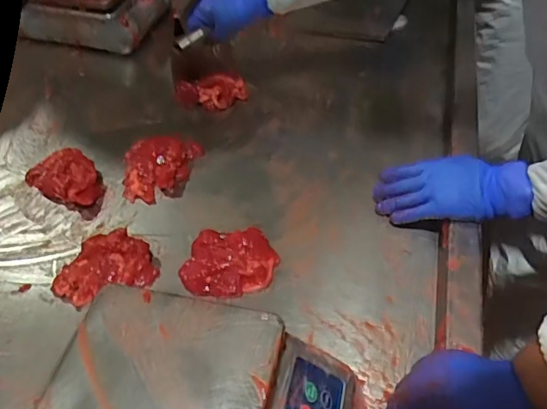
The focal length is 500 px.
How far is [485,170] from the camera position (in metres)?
0.588

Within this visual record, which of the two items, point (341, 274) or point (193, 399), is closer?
point (193, 399)

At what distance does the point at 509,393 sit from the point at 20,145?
0.800 meters

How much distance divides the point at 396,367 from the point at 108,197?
1.593 feet

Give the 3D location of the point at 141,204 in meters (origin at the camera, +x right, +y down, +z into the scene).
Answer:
(-0.198, 0.001, 0.744)

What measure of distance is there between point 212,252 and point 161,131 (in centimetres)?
29.1

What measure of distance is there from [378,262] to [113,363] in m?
0.345

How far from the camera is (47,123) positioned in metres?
0.893

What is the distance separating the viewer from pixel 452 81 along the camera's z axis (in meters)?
0.761

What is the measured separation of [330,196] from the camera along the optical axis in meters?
0.692

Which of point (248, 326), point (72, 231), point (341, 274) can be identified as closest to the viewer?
point (248, 326)

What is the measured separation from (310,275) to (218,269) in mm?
117

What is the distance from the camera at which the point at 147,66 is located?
1.026 m

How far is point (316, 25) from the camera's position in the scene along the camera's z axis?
3.066ft

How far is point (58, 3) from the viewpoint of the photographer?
40.98 inches

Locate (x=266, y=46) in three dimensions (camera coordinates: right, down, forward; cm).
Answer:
(-1.5, -32.0, 100.5)

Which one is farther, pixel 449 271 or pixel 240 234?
pixel 240 234

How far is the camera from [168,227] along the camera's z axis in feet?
2.348

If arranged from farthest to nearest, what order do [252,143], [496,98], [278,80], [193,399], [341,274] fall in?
[496,98], [278,80], [252,143], [341,274], [193,399]

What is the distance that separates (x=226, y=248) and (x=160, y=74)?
50.1cm

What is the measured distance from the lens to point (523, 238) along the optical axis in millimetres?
817

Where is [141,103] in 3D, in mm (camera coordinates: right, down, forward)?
(-258, -197, 969)
